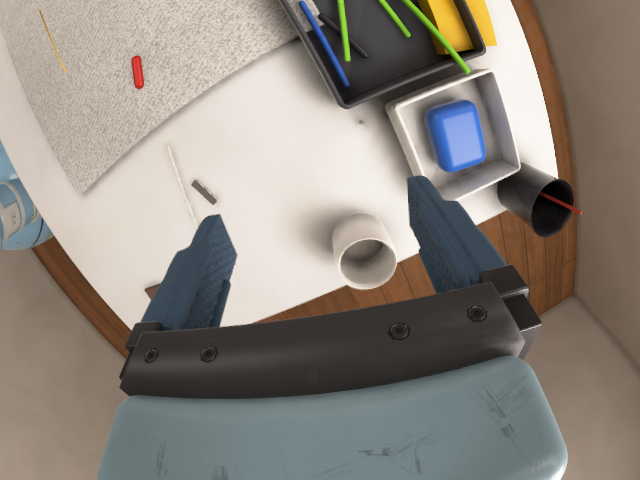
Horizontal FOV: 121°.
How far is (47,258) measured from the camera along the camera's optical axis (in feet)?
4.506

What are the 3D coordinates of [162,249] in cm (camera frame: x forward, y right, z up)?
(49.7, -28.5, -1.7)

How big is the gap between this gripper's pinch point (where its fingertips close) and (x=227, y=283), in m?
0.055

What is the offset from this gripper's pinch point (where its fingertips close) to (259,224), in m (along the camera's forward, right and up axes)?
(0.326, -0.095, 0.014)

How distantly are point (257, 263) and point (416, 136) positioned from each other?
332 mm

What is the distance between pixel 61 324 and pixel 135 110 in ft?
6.103

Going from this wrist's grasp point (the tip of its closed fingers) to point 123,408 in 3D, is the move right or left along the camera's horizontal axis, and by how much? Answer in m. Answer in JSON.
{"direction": "left", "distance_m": 0.043}

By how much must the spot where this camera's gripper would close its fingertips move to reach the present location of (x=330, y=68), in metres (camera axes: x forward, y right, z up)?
(0.214, 0.016, 0.223)

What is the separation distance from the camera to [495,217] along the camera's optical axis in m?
1.314

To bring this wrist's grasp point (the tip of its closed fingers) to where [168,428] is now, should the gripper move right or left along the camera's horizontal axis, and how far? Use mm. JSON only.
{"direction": "left", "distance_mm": 29}

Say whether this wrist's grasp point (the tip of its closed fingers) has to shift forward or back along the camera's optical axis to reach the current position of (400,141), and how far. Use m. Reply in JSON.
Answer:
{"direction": "forward", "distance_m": 0.258}

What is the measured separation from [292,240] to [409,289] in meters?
1.150

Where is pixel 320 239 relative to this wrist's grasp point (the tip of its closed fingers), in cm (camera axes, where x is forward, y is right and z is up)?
(34.1, 0.3, -1.0)

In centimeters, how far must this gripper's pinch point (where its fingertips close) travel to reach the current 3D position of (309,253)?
35.5

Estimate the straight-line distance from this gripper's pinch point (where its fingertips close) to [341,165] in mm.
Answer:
303

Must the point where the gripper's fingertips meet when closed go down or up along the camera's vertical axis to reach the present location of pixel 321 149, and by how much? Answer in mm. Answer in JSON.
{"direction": "up", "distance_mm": 120}

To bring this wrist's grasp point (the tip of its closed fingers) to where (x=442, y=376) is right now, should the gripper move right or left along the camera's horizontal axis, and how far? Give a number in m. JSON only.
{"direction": "right", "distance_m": 0.025}

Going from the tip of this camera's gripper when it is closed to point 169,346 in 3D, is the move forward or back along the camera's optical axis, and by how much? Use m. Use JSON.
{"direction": "back", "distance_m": 0.086}

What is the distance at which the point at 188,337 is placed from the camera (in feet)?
0.227

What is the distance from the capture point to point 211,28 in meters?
0.327
